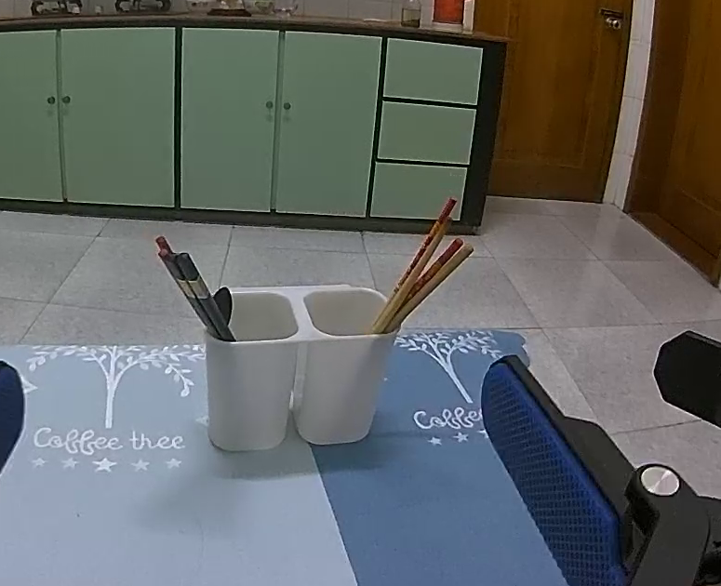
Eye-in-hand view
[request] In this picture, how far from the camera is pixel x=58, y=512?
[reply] Pixel x=58, y=512 sits about 0.37m away.
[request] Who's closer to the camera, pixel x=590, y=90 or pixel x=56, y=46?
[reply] Pixel x=56, y=46, by the look of it.
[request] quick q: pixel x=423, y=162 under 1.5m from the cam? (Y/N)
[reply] N
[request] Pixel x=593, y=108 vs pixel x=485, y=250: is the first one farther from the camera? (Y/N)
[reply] Y
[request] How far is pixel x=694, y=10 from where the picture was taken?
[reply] Roughly 2.23m from the viewpoint.
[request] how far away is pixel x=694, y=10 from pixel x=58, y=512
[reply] Just about 3.07m.
